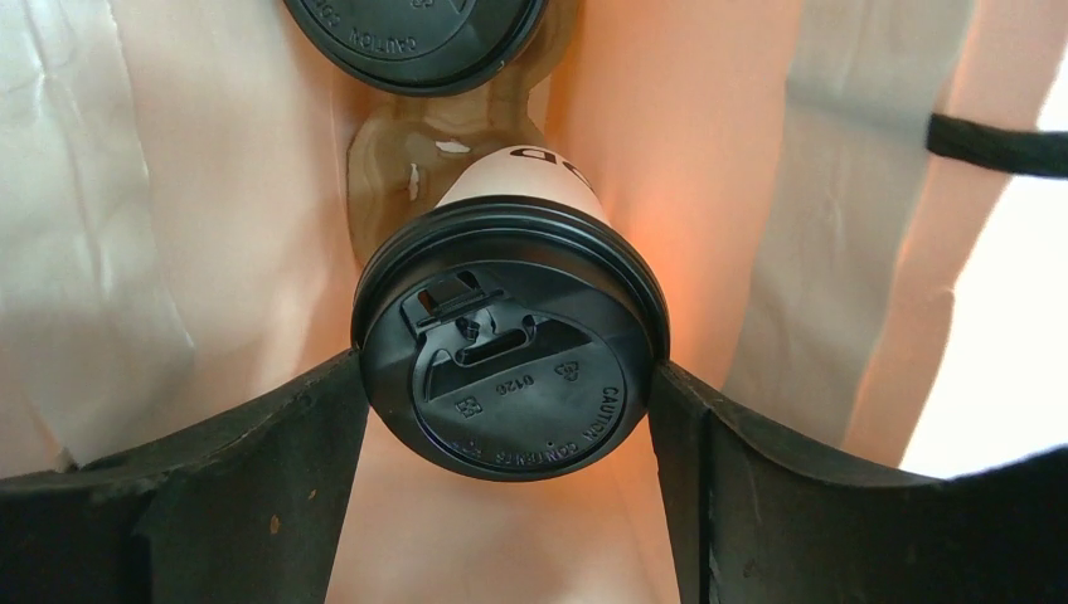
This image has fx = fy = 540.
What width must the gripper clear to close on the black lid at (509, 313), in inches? 3.2 inches
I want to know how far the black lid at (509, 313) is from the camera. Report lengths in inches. 5.1 inches
